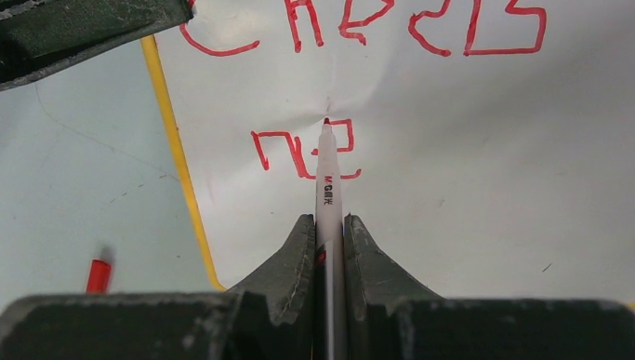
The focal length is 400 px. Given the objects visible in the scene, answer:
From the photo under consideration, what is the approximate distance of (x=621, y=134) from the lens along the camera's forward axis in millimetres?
197

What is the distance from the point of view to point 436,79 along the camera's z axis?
18.0 cm

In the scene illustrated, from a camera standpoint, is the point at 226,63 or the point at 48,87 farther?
the point at 48,87

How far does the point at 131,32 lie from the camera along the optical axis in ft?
0.525

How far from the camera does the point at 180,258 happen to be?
33.8 centimetres

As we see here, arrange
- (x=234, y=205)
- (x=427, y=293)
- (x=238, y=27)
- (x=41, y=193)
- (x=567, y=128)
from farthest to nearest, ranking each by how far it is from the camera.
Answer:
(x=41, y=193), (x=234, y=205), (x=567, y=128), (x=238, y=27), (x=427, y=293)

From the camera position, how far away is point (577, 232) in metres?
0.252

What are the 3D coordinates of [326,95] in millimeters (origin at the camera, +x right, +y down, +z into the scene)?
(5, -40, 188)

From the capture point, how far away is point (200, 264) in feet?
1.108

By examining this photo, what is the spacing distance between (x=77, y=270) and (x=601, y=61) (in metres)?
0.385

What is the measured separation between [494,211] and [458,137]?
6.7cm

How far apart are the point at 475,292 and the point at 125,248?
0.284 meters

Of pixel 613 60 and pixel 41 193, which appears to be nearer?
pixel 613 60

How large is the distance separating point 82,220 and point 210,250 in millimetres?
138

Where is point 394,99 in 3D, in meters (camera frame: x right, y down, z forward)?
(0.037, -0.038, 0.188)

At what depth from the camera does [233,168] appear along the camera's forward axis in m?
0.222

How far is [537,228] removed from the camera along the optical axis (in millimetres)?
251

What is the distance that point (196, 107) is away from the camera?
0.638ft

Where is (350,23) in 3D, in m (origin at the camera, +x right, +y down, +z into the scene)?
(0.014, -0.064, 0.164)

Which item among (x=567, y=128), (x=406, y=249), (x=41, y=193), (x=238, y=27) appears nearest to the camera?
(x=238, y=27)

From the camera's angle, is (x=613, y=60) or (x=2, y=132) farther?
(x=2, y=132)

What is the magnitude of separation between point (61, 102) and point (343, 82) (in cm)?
27.6
